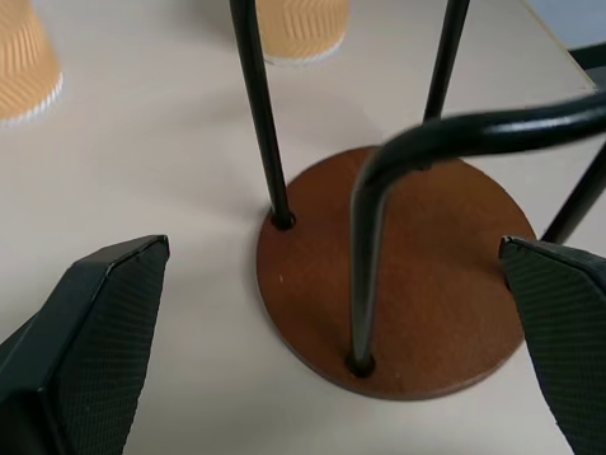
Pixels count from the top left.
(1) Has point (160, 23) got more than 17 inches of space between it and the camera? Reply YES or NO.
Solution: NO.
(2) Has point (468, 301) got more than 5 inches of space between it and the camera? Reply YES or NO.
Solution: YES.
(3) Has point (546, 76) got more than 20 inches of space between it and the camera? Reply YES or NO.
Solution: NO.
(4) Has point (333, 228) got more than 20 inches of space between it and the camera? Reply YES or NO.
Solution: NO.
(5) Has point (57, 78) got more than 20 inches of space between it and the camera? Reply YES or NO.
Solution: NO.
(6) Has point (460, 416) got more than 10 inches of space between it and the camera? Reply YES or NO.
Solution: NO.
